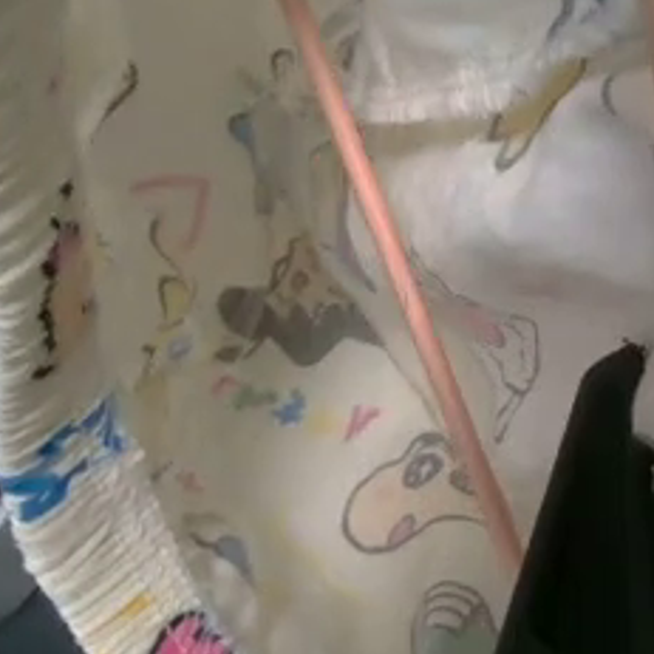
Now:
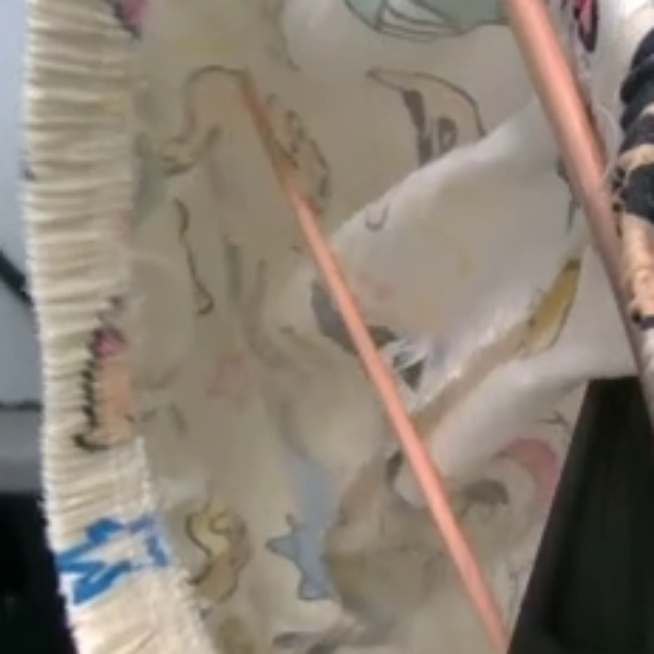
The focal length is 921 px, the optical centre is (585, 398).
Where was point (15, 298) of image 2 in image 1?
hidden
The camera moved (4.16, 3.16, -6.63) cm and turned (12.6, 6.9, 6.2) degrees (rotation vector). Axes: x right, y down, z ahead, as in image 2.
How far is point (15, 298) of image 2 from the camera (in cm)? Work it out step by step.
Same point in image 1: hidden, so can't triangulate
Depth ≈ 106.1 cm
